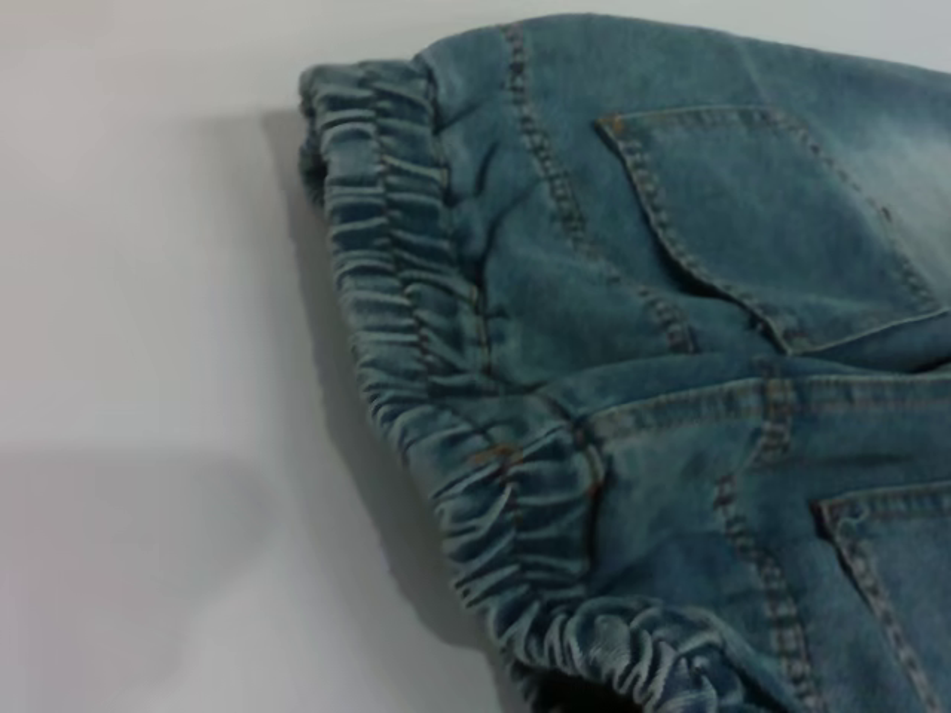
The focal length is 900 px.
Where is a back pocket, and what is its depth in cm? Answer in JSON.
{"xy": [751, 207], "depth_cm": 38.0}
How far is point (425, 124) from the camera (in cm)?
30.2
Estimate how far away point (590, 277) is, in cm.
31.3
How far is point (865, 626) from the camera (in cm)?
28.3
